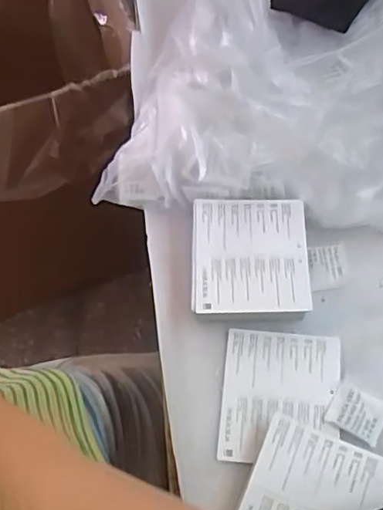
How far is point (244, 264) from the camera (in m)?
0.431
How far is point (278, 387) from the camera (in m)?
0.411
